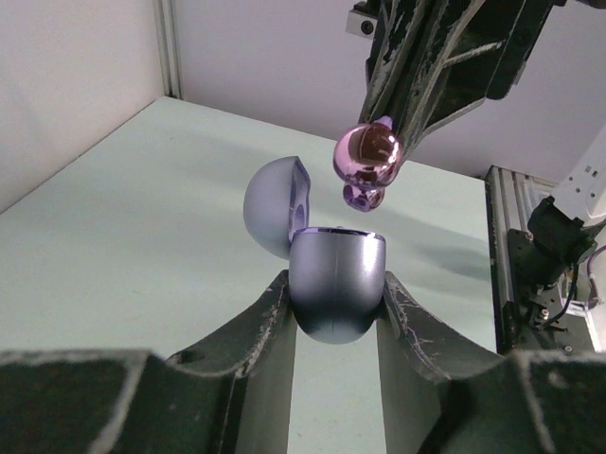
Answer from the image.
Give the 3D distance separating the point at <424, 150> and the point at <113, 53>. It's about 62.4 cm.
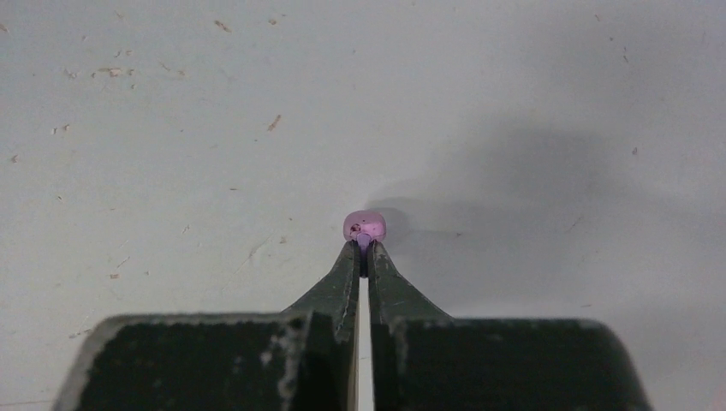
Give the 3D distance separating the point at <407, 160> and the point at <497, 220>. It's about 6.7 cm.
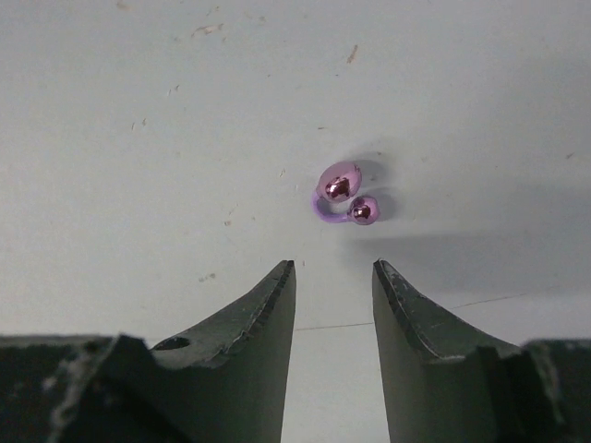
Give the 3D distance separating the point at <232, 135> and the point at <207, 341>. It's about 10.1 cm.
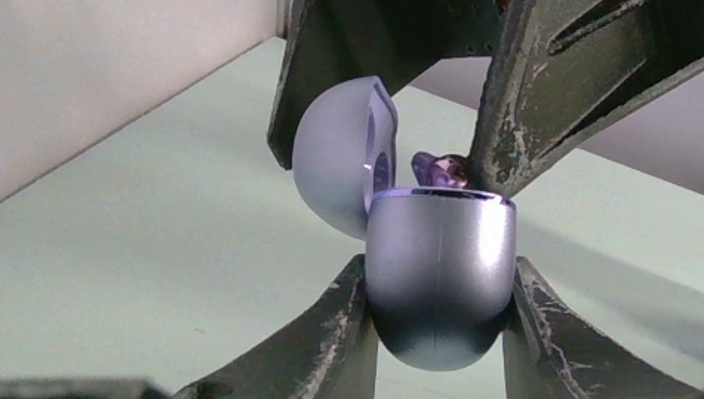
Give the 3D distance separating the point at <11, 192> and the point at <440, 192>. It's about 61.9 cm.
